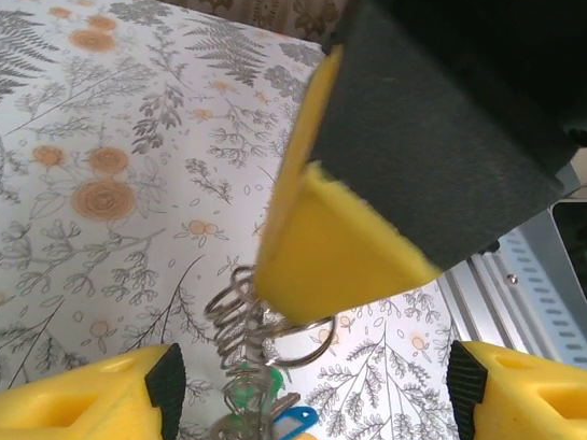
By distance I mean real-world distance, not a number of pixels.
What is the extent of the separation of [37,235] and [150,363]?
22.0 cm

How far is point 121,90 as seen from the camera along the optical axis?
0.38m

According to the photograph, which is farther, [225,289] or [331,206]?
[225,289]

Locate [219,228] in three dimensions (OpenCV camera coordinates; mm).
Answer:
(-53, 6, 305)

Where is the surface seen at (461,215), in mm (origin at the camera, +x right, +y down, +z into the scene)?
(34, -1, 83)

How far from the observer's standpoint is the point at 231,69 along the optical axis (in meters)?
0.46

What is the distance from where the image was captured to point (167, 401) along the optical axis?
0.285ft

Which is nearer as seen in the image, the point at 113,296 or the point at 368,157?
the point at 368,157

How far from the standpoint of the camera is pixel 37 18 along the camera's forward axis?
413 millimetres

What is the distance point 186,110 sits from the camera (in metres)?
0.39

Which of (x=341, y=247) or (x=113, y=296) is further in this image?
(x=113, y=296)

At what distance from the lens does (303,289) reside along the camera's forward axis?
95mm

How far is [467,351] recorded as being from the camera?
8.3cm

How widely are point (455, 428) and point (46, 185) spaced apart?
30.7 cm

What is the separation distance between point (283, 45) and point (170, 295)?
1.307 feet

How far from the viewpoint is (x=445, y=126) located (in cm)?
8.1

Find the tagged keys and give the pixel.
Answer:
(298,416)

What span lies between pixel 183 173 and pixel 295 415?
196 mm
